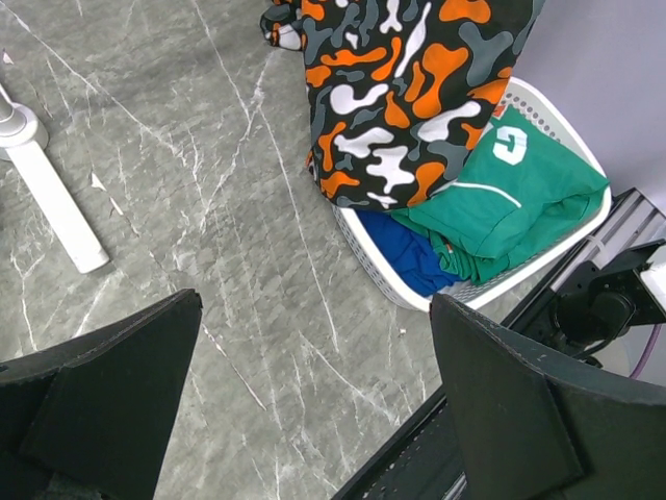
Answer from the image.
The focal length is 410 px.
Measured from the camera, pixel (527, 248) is 45.9 cm away.
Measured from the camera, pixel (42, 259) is 40.8 cm away.
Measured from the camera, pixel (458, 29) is 32.5 cm away.
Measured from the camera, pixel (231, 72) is 54.8 cm away.
